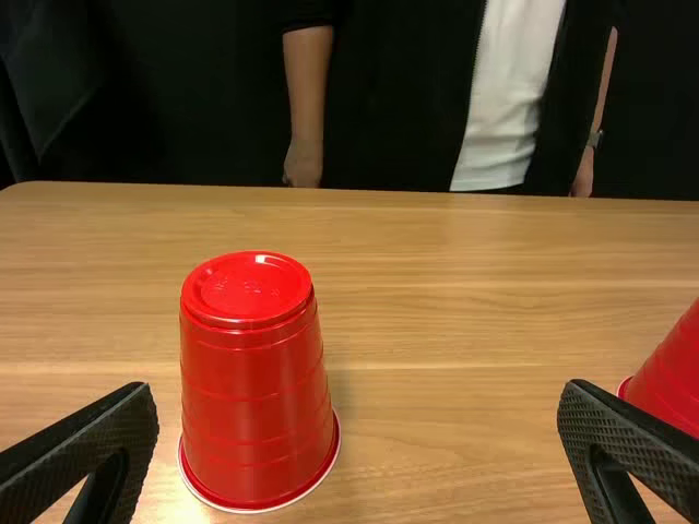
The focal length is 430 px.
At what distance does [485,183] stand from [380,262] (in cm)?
32.1

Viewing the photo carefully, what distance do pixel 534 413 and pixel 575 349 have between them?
8.8 centimetres

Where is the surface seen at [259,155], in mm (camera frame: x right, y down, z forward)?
(-146, -163, 663)

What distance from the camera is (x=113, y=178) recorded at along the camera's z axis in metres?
0.65

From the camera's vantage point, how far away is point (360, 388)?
300 millimetres

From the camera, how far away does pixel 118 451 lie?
6.7 cm

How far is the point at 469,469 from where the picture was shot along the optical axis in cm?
25.0

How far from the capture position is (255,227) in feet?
1.64

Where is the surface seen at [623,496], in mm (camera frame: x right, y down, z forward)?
(41, 36, 65)

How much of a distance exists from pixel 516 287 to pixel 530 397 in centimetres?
14.7

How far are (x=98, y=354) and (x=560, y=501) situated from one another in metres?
0.32

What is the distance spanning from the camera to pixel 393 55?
0.59 metres

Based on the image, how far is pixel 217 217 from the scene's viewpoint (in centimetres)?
51.7

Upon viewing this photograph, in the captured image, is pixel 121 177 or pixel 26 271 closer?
pixel 26 271

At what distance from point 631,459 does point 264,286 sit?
0.539 ft

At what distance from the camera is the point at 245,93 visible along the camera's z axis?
0.62 meters

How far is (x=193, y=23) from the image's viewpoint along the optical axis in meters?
0.56

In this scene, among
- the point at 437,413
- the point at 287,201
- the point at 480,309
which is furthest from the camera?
the point at 287,201

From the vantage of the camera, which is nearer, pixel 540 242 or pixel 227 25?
pixel 540 242

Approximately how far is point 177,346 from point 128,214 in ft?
0.86

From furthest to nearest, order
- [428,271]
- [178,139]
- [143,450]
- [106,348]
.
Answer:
[178,139] > [428,271] > [106,348] > [143,450]

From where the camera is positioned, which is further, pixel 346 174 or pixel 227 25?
pixel 346 174

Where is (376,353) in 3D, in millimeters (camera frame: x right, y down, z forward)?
(18, 72, 331)
